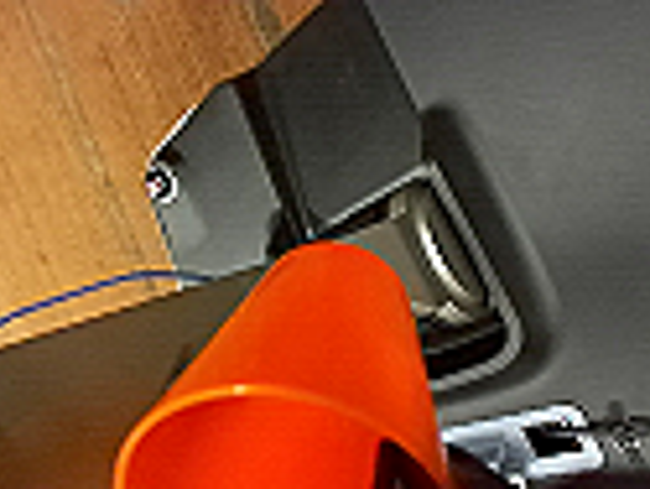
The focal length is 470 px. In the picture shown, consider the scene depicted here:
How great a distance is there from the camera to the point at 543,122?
36.3 centimetres

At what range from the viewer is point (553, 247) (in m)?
0.36

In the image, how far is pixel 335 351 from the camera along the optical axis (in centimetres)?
10.7

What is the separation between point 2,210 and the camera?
1520mm

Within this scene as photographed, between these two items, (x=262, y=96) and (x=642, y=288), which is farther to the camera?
(x=262, y=96)

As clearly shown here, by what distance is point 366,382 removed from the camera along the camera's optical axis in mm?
99

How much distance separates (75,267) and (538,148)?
1327 mm

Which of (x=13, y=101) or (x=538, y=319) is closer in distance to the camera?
(x=538, y=319)

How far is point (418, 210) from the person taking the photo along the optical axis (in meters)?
0.35

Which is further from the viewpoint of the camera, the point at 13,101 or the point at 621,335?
the point at 13,101

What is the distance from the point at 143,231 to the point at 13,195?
1.982ft

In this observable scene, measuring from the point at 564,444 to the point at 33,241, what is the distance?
152.9cm

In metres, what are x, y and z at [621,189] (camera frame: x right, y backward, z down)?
(0.219, -0.337, -0.041)

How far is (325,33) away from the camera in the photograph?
524mm

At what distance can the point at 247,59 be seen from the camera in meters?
0.88

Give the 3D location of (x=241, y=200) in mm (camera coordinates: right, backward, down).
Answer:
(-99, -571, -53)

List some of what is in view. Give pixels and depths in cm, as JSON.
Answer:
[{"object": "orange-red bowl", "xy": [299, 382], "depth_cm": 9.4}]

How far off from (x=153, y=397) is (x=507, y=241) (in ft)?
0.96
